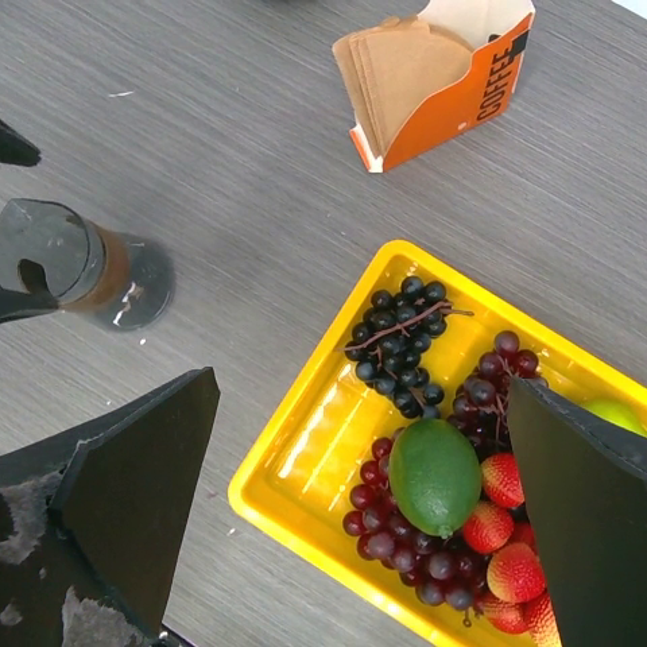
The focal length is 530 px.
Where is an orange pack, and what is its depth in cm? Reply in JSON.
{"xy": [427, 74], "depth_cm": 43.4}
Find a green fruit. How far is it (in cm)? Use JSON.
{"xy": [434, 472], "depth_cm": 35.4}
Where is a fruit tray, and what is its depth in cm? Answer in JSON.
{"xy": [290, 488], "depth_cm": 45.4}
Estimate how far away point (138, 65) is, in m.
0.506
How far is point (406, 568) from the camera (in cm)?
39.5
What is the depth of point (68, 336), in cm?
47.8
